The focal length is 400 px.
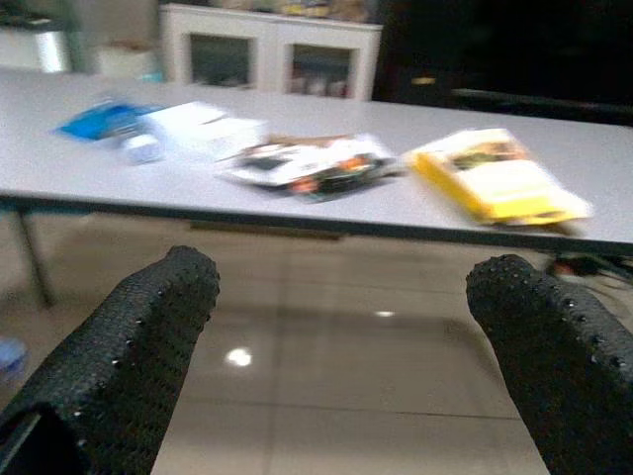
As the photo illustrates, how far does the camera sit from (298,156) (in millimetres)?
427

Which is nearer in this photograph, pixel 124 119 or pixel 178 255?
pixel 178 255

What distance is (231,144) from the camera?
51.9cm

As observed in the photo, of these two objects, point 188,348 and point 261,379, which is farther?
point 261,379

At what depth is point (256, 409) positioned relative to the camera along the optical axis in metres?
0.96

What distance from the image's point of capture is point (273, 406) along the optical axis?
0.97 metres

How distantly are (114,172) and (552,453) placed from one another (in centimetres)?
43.8

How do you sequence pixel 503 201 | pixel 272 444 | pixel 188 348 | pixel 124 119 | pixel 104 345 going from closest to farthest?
1. pixel 104 345
2. pixel 188 348
3. pixel 503 201
4. pixel 124 119
5. pixel 272 444

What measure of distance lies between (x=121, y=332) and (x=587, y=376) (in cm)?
7.4

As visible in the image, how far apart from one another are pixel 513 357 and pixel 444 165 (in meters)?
0.37

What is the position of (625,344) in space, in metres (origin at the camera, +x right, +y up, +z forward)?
(0.049, -0.017, 0.062)

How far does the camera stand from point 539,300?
3.06 inches

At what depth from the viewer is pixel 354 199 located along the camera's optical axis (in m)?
0.41

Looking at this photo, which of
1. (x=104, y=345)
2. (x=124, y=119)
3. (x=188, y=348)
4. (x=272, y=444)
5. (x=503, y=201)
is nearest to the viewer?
(x=104, y=345)

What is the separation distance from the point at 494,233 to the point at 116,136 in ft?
1.44

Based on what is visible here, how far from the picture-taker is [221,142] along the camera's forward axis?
1.659ft

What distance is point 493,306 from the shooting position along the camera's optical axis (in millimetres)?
93

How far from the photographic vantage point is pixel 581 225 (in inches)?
15.98

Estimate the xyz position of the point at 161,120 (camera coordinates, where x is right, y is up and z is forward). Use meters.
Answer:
(-0.182, 0.141, 0.496)

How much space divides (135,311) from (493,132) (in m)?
0.49

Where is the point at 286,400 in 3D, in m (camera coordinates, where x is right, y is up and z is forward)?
(-0.058, -0.407, 0.990)

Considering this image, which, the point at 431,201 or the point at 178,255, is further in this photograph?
the point at 431,201
